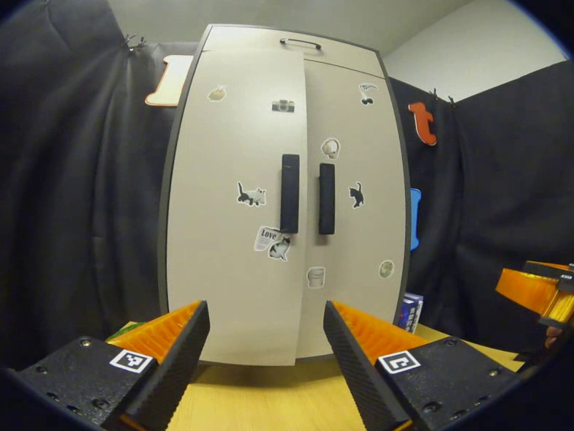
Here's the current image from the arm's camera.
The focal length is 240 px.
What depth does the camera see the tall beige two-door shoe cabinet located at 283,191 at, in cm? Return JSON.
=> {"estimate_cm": 40.4}
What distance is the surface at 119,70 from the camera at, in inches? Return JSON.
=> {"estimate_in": 24.3}
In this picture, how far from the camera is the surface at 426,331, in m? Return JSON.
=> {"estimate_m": 0.590}
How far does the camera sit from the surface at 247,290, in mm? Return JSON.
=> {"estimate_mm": 398}
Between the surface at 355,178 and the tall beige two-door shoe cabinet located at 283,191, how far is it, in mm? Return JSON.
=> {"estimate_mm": 173}
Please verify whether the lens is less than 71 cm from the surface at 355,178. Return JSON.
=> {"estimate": true}
